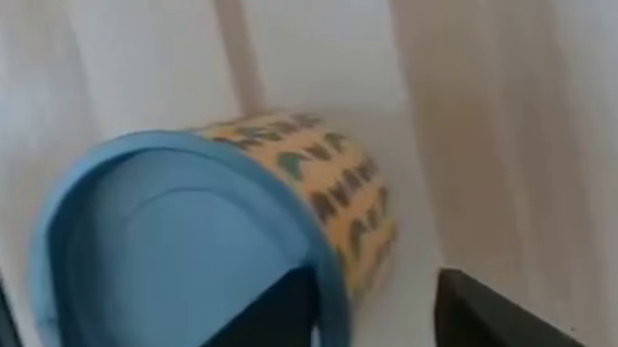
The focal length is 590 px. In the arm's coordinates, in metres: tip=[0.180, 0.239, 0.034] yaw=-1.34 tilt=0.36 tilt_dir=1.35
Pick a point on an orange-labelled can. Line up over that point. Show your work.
Orange-labelled can: at (206, 246)
Going straight down, the gripper lands at: (378, 296)
Gap right in the image ≈ -0.027 m
Gap up in the image ≈ 0.011 m
Image right, in the arm's axes = (cos(yaw), sin(yaw)) = (cos(-1.34), sin(-1.34)) = (0.229, -0.973)
Image up, in the arm's axes = (-sin(yaw), cos(yaw)) = (0.973, 0.229)
Move = gap right * image right + gap up * image up = -0.027 * (0.229, -0.973) + 0.011 * (0.973, 0.229) = (0.005, 0.029) m
Target = tip + move = (0.180, 0.239) + (0.005, 0.029) = (0.185, 0.268) m
Distance to move = sqrt(0.005^2 + 0.029^2) = 0.029 m
Lined up already (within 0.02 m)? 0.029 >= 0.02, so no
